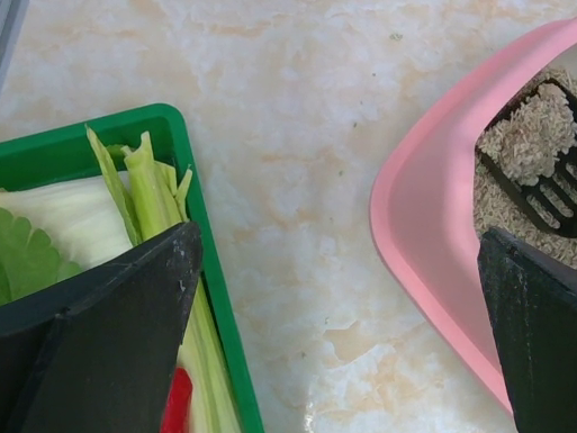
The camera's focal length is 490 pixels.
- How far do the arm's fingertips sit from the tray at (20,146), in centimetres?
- Approx. 30.7 cm.
